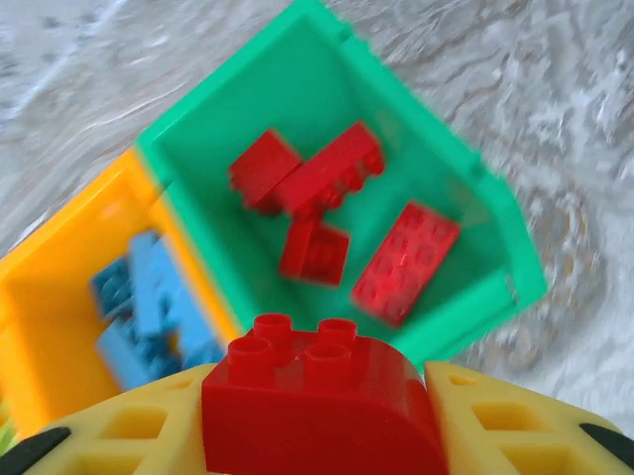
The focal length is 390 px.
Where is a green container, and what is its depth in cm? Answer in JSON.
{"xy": [304, 79], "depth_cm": 21.6}
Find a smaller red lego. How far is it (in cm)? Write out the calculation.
Position in the image: (421, 237)
Opposite edges: (372, 314), (436, 215)
Size in the image = sqrt((436 - 372)^2 + (314 - 215)^2) = 118 px
Physical size ≈ 6.3 cm
Distance = focal length * physical size / size in the image = 390 * 6.3 / 118 = 20.8 cm
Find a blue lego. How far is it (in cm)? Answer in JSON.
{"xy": [111, 286], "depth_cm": 25.6}
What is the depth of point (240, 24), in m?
0.297
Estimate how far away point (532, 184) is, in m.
0.216
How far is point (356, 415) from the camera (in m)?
0.066
